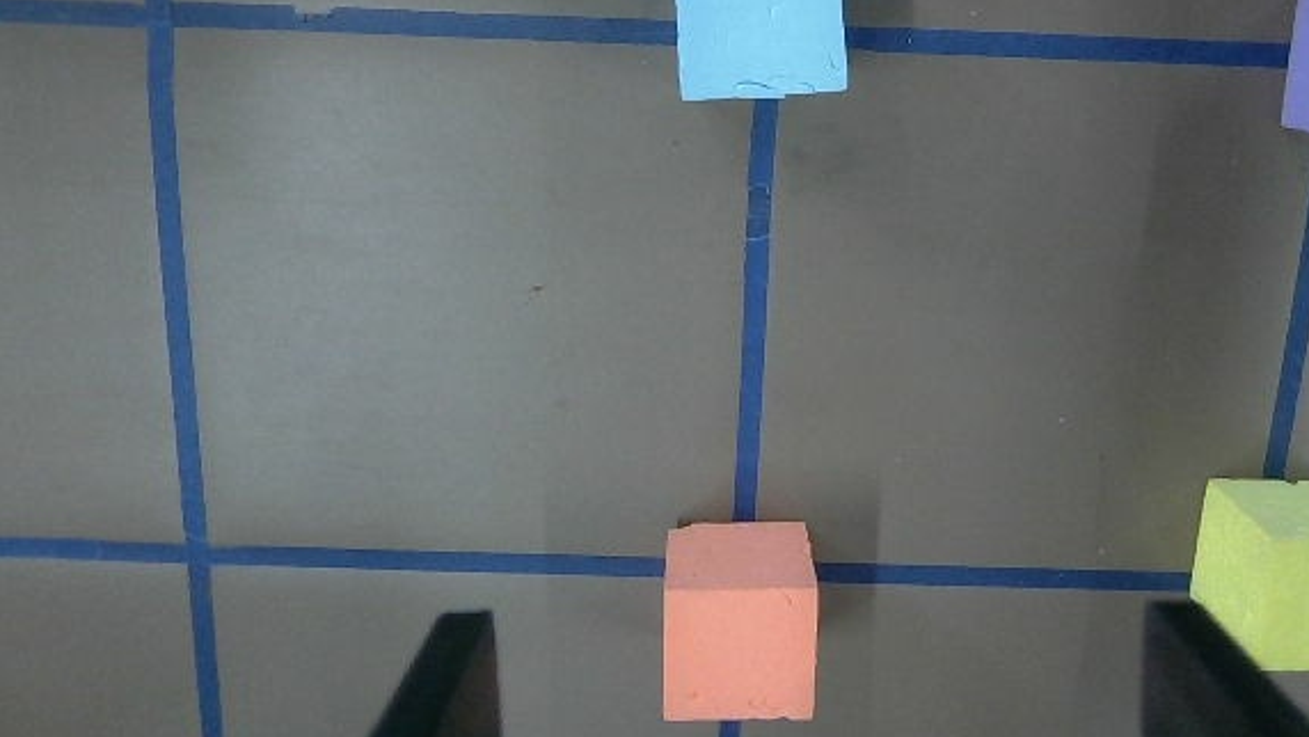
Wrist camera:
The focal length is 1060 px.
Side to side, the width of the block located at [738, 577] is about 0.060 meters.
